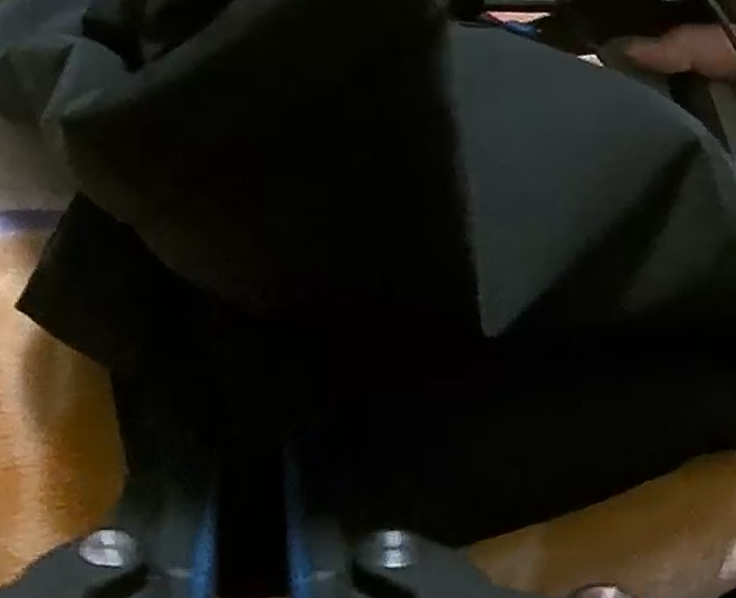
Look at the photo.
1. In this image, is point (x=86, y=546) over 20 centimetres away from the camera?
No
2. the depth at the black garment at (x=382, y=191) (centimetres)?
Maybe 8.8 centimetres.
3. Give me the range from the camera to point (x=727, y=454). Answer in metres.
Roughly 0.208 metres.
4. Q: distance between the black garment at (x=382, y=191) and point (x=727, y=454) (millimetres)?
The distance is about 183 millimetres.
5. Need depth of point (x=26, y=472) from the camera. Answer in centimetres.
Its depth is about 12.3 centimetres.
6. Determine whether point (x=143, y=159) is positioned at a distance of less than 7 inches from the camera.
Yes
